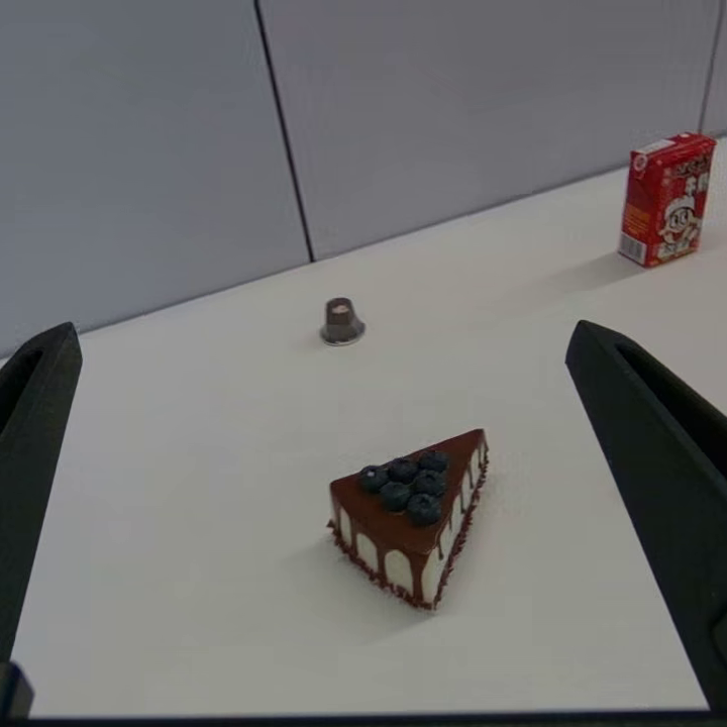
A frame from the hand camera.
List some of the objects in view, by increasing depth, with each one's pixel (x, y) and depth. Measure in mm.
1. chocolate cake slice: [405, 522]; 318 mm
2. red snack box: [667, 183]; 464 mm

